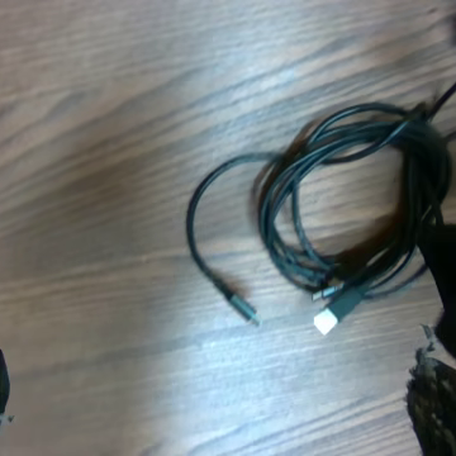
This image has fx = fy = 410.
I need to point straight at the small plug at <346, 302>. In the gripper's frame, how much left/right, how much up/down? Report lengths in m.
right: 0.102 / down: 0.118
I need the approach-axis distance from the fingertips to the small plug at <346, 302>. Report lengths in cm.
18.9
